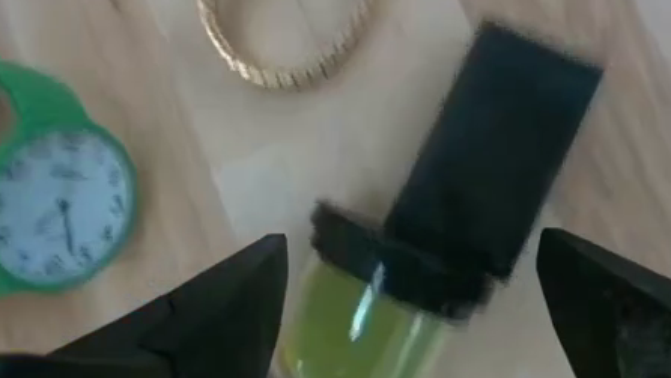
(1) Could you work out how far sideways the hand has to go to line up with the green watch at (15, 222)? [meters] Reply in plain English.
Solution: Estimate: 0.095 m left.
(2) The green watch — depth? [meters] Reply in plain English.
Solution: Approximately 0.114 m.
(3) Vertically, in the tool's frame, how far is it from the tool tip's line to the green watch? [meters] Reply in plain English.
Solution: 0.004 m up in the wrist view.
